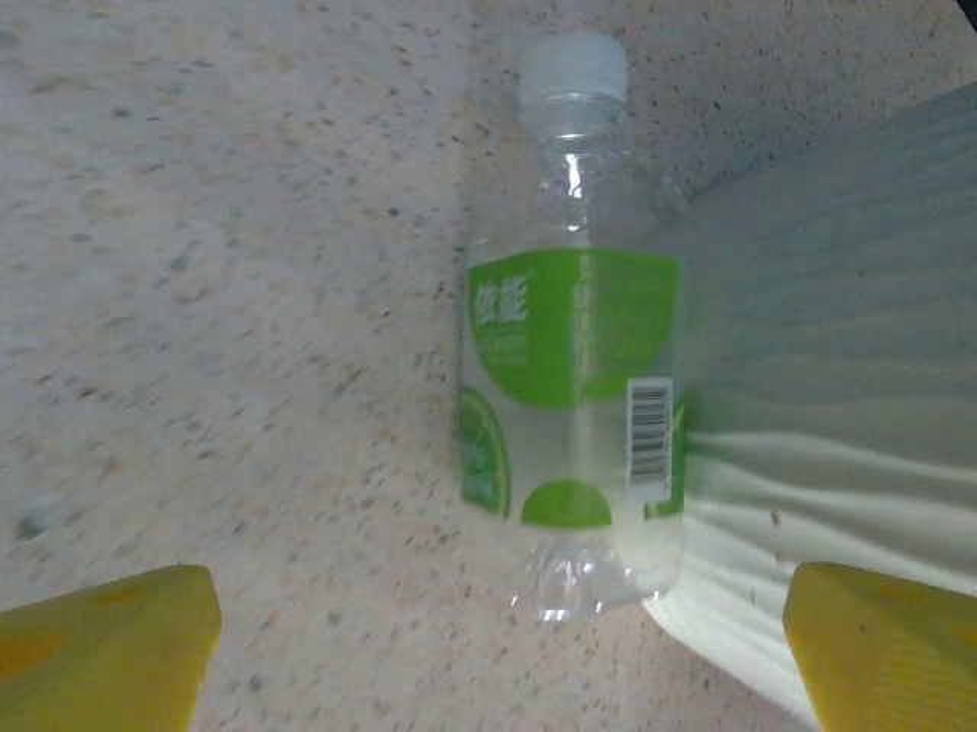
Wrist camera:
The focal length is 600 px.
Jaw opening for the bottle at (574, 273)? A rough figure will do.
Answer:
approx. 6cm
